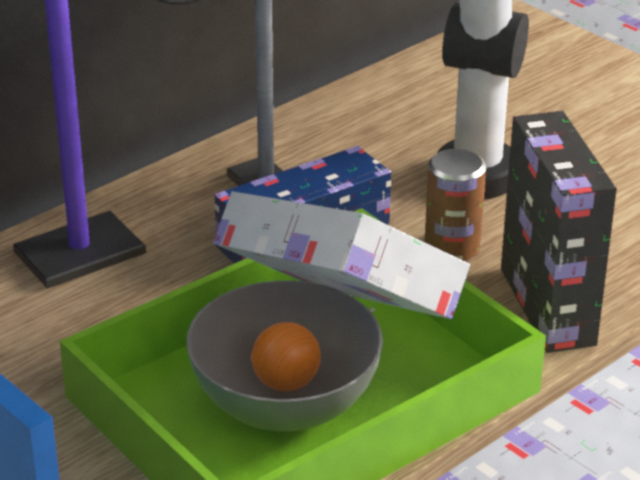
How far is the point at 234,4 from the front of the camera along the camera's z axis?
2.17m

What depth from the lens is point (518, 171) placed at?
1845 mm

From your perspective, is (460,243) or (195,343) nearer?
(195,343)

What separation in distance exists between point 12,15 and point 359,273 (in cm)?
59.3

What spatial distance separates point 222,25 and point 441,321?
54.7 cm

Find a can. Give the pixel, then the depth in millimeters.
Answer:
(455,203), 1914 millimeters

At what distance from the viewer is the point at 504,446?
302.1cm

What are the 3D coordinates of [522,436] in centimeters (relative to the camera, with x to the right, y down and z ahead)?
(36.7, 35.6, 304.4)

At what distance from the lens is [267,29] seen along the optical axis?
1963 millimetres

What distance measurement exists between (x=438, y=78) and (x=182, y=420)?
787 millimetres

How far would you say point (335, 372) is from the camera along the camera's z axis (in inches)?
69.89

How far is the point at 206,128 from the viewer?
7.333 ft

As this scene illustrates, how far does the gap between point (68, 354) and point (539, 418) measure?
1.53 metres

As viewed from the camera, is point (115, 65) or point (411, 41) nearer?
point (115, 65)

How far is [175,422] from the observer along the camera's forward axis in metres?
1.73

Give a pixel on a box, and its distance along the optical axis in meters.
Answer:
[557, 229], 1.741 meters

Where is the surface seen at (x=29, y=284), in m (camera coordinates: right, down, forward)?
(-0.333, 0.051, 1.929)

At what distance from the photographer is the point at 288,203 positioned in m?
1.68

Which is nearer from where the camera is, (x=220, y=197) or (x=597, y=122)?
(x=220, y=197)
